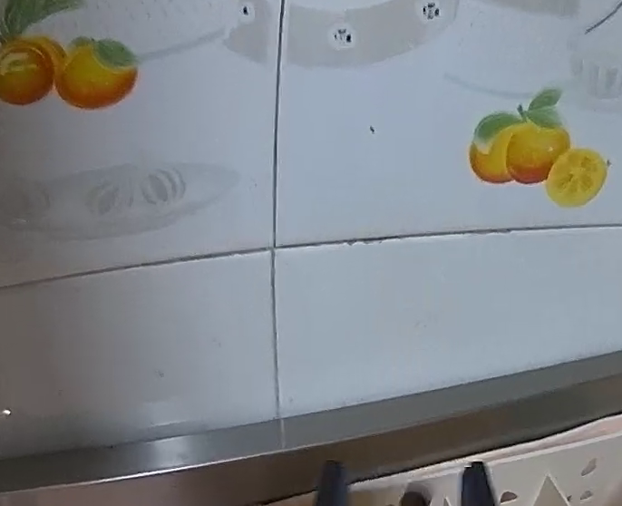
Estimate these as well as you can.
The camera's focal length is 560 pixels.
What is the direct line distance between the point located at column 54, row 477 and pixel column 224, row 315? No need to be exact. approx. 135 mm
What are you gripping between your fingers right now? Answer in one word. Nothing
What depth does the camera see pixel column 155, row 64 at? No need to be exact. approx. 219 mm
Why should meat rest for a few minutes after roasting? So it keeps its juices.
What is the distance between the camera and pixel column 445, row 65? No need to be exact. approx. 251 mm
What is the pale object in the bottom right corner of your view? It is a cream-coloured piece with triangular and rounded cutouts.
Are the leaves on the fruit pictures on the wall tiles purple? No, they're green.
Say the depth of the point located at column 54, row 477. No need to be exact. approx. 271 mm
